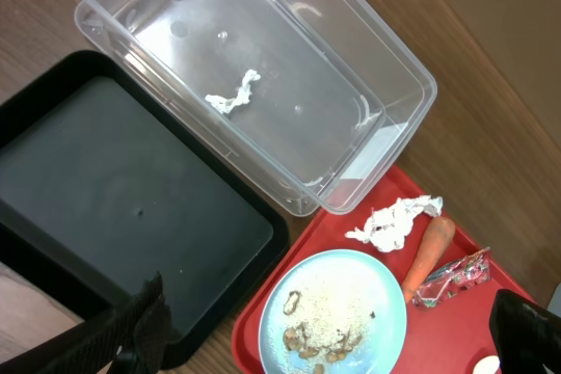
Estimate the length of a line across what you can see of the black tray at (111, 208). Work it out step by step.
True size ≈ 19.9 cm
Edges: (43, 289), (187, 131)
Apparent size = √((187 − 43)² + (289 − 131)²) = 214 px
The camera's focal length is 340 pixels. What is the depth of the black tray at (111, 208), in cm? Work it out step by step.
Depth = focal length × true size / apparent size = 340 × 19.9 / 214 = 31.6 cm
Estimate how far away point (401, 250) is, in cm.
44.8
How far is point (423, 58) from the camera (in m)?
0.486
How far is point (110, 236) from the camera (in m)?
0.333
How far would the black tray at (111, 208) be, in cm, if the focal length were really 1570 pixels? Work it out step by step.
Depth = focal length × true size / apparent size = 1570 × 19.9 / 214 = 146.0 cm
